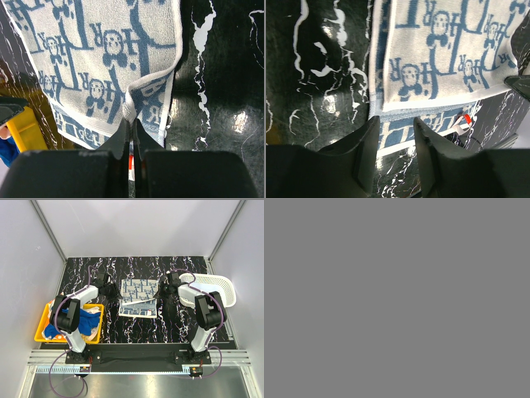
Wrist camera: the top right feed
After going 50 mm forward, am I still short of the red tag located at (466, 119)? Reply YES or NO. YES
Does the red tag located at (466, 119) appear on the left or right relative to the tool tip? Right
